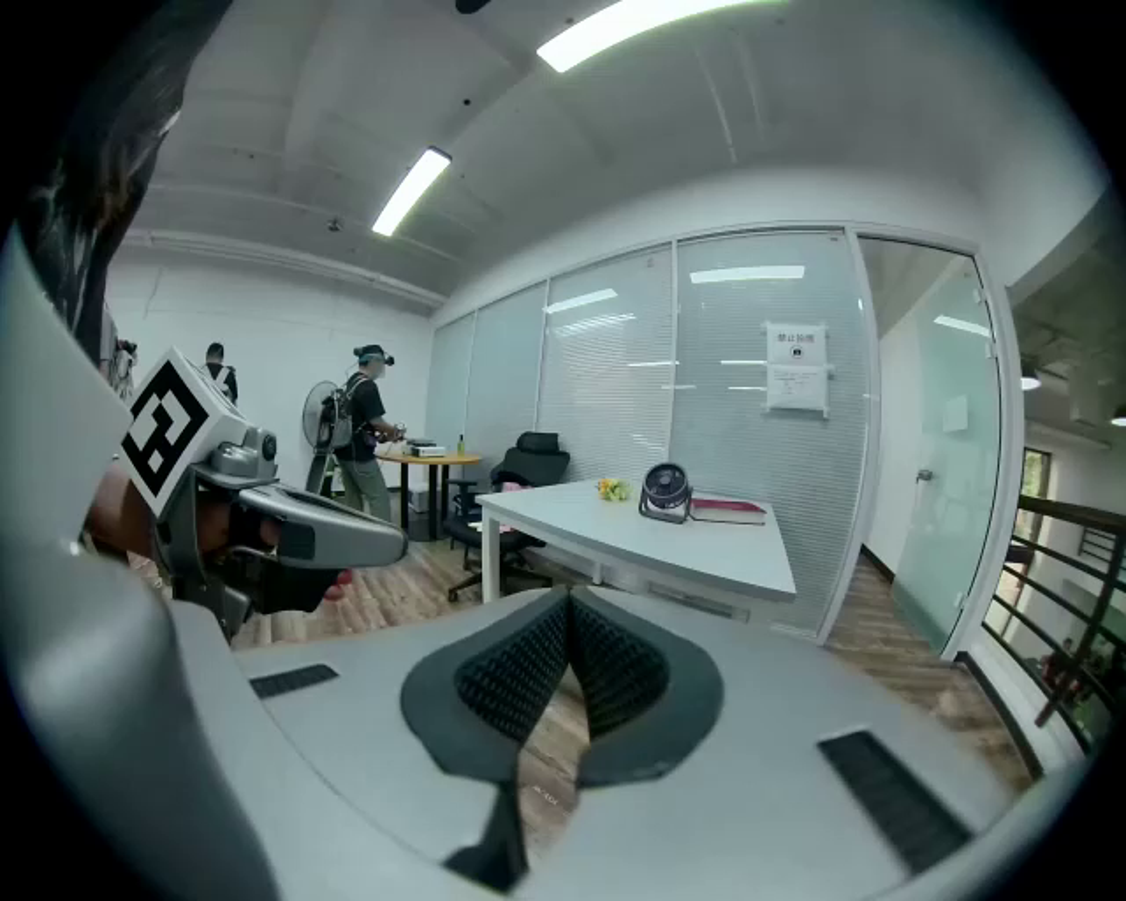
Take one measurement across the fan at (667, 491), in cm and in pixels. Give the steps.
Physical size ≈ 15.8 cm
Opposite edges: (643, 487), (689, 496)
Size in the image = √((689 − 643)² + (496 − 487)²) = 47 px
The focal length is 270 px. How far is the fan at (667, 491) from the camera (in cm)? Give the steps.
Depth = focal length × physical size ÷ size in the image = 270 × 15.8 ÷ 47 = 90.8 cm
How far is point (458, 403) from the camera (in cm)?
296.4
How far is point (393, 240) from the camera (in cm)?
251.2
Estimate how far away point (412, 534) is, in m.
2.256
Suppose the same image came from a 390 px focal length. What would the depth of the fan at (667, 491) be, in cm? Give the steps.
Depth = focal length × physical size ÷ size in the image = 390 × 15.8 ÷ 47 = 131.1 cm
